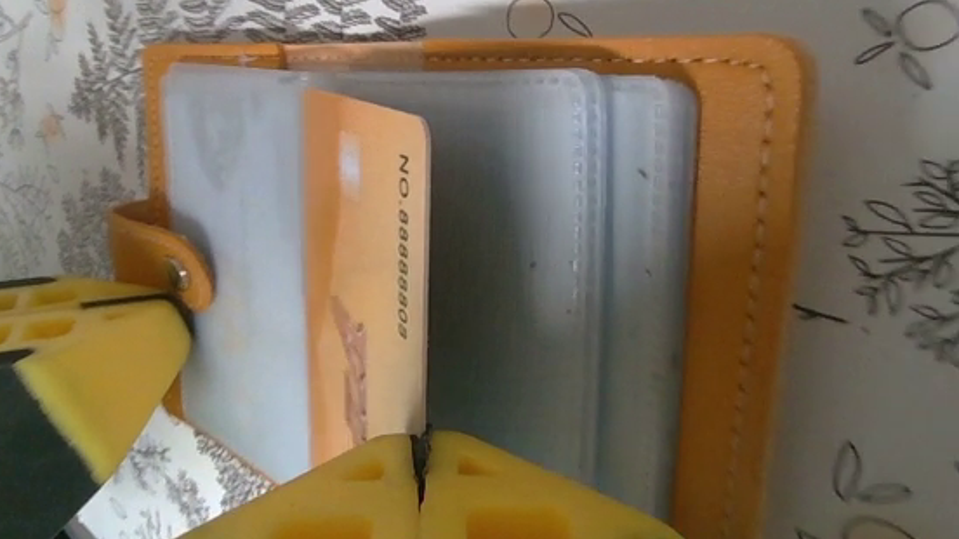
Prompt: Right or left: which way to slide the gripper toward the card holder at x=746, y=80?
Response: Right, I think.

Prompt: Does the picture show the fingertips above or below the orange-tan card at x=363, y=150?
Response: The fingertips appear below the orange-tan card at x=363, y=150 in the picture.

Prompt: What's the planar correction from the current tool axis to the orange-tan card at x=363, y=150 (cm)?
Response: It's 0.8 cm left and 3.8 cm up in the gripper's frame.

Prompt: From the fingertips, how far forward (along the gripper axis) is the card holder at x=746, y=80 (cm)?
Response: I'd say 1.3 cm.

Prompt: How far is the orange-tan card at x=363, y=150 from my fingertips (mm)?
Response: The gap is 46 mm.

